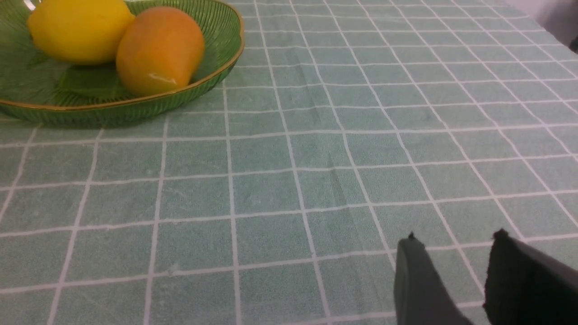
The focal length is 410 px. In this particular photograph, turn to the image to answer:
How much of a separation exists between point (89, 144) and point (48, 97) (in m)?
0.08

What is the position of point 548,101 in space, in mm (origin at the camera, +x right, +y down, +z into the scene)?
(242, -66, 397)

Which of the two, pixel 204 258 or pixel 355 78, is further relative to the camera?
pixel 355 78

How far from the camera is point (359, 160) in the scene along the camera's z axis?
319 millimetres

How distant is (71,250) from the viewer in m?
0.24

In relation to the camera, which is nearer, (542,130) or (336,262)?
(336,262)

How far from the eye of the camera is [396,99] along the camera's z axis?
1.265 ft

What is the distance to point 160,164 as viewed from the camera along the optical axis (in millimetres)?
302

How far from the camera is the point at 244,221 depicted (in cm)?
26.8

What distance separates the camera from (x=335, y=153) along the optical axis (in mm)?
324

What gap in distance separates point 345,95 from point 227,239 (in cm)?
19.3

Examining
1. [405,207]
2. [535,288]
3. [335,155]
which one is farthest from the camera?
[335,155]

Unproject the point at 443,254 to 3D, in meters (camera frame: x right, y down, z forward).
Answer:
(0.092, 0.054, 0.259)

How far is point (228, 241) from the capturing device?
0.26 meters

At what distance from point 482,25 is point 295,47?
9.80 inches

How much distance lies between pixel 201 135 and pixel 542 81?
34.7 cm

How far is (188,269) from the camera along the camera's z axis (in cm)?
24.0

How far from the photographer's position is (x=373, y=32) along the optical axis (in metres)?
0.48

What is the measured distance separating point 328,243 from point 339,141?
10.5 cm

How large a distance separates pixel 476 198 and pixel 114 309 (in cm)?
24.6

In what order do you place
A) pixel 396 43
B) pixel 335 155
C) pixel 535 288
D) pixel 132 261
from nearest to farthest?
pixel 535 288 → pixel 132 261 → pixel 335 155 → pixel 396 43

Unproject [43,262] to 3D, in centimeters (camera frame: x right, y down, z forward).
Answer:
(-14.7, 5.3, 23.7)

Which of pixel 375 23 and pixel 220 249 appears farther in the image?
pixel 375 23
